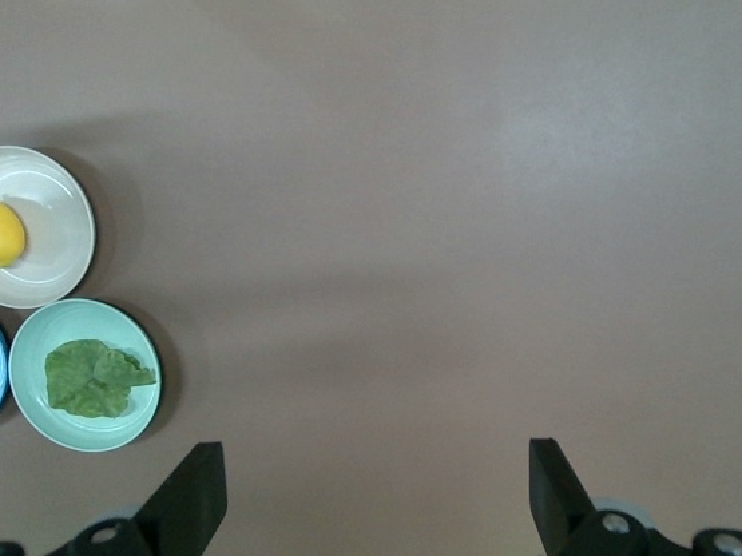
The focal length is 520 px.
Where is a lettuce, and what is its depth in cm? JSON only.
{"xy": [92, 376], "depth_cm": 63.8}
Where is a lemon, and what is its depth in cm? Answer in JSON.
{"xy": [3, 234], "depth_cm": 58.8}
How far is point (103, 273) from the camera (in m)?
0.640
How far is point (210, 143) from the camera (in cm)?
60.9
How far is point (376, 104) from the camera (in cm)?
58.8
